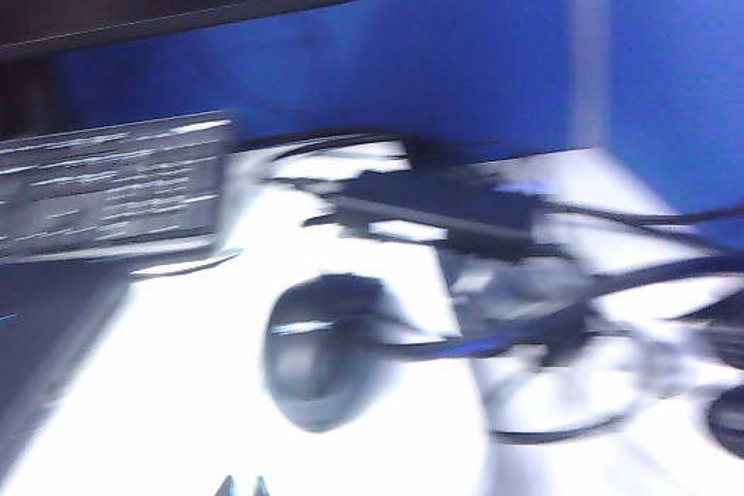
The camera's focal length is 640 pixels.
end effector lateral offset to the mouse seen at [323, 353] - 1.5 cm to the right.
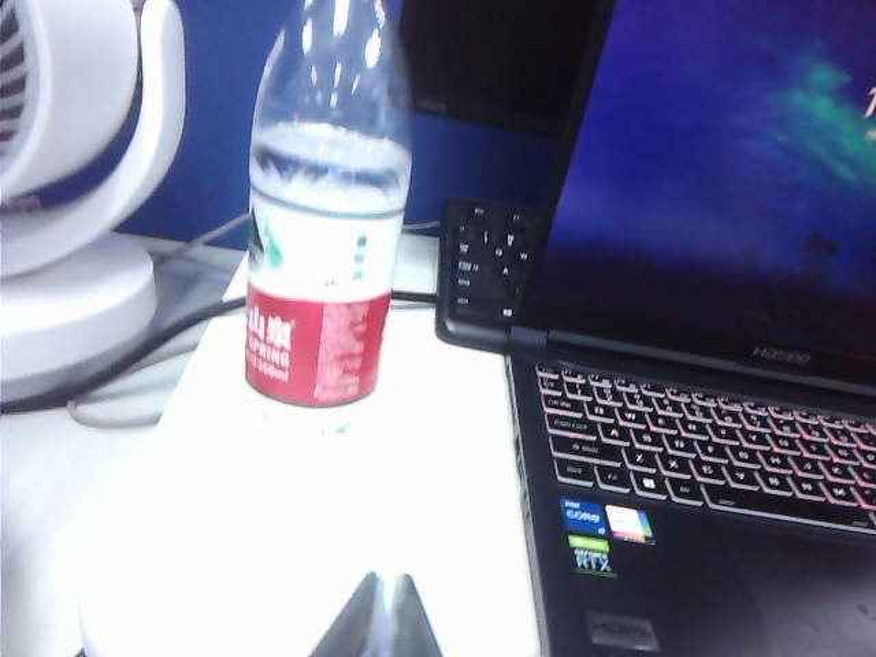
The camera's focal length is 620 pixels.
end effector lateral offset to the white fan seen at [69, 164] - 20.9 cm to the left.
